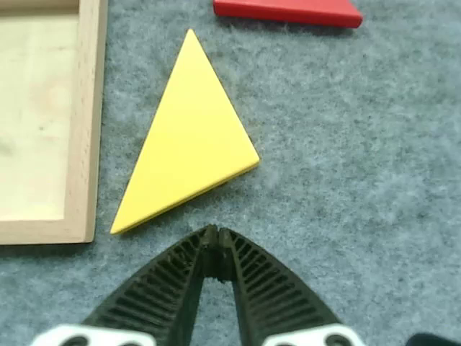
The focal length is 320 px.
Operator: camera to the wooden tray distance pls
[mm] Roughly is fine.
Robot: 154
